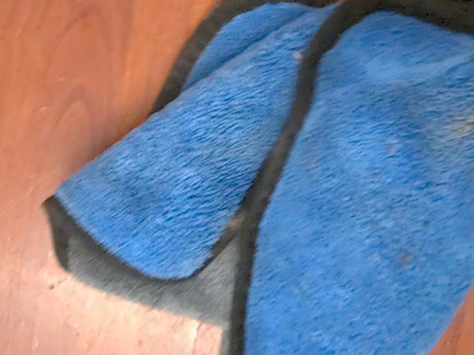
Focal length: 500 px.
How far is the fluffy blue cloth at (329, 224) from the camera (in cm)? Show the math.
True size ≈ 13.5 cm
Endpoints: (143, 123), (464, 297)
Size in pixels = sqrt((464 - 143)^2 + (297 - 123)^2) = 365 px
Depth = focal length * true size / size in pixels = 500 * 13.5 / 365 = 18.5 cm
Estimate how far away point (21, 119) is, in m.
0.238
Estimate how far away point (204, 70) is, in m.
0.216
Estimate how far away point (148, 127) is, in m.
0.193
